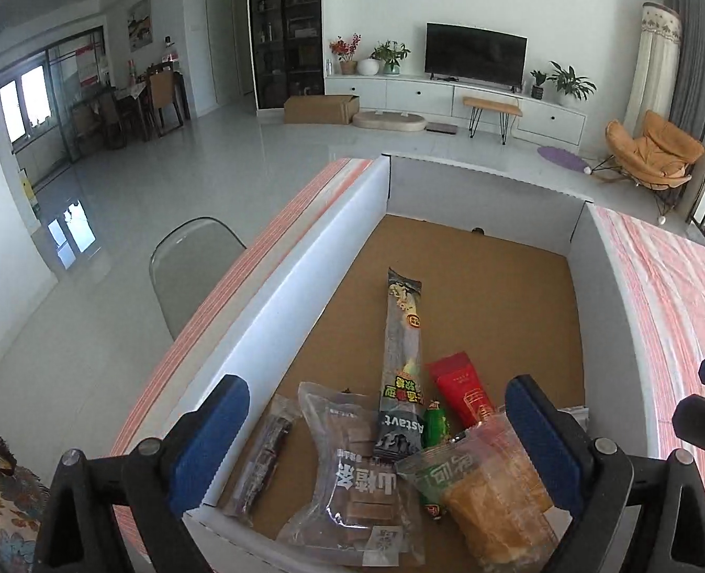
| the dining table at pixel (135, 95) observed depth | 2530 mm. |
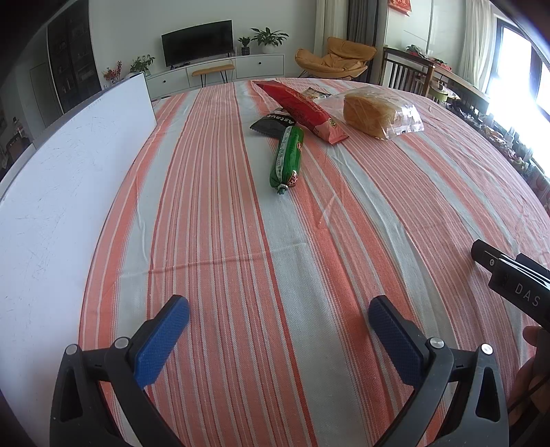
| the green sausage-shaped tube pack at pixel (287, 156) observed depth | 159 mm. |
